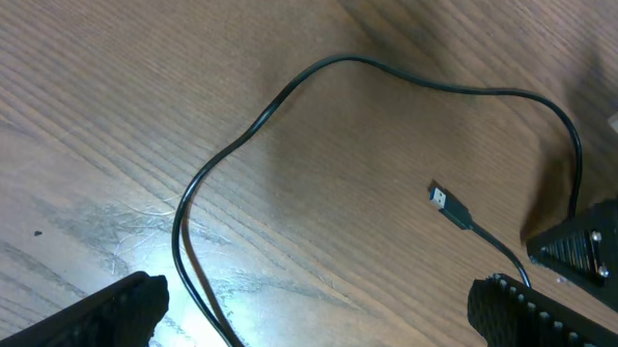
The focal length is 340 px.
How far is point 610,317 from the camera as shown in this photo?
0.279 m

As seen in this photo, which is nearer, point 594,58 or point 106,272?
point 106,272

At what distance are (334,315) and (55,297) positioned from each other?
0.619 feet

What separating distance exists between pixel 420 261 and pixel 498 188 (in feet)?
0.289

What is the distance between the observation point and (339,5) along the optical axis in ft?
0.820

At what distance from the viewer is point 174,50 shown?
23.5cm

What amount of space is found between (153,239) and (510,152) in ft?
0.918

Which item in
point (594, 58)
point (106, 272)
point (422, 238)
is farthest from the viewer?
point (594, 58)

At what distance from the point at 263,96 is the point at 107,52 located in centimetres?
10.7

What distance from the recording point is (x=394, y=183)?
255mm

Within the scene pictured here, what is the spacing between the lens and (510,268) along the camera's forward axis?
0.877 ft

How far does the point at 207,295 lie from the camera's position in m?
0.237

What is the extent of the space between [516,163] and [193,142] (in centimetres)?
25.3

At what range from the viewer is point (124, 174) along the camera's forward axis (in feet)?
0.756

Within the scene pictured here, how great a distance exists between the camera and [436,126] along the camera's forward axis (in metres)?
0.260

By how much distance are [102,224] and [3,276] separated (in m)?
0.066

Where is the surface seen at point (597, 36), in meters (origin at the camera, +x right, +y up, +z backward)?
(0.249, 0.118, -0.280)

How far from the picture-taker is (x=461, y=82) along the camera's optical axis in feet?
0.863

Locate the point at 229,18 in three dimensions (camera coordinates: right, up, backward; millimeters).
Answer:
(-56, 110, -239)

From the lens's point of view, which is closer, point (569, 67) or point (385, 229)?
point (385, 229)

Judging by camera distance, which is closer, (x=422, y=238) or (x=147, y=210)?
(x=147, y=210)

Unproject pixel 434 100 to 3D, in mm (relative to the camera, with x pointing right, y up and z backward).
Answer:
(99, 57, -260)

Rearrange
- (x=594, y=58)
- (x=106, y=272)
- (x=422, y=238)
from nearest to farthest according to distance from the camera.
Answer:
(x=106, y=272) → (x=422, y=238) → (x=594, y=58)
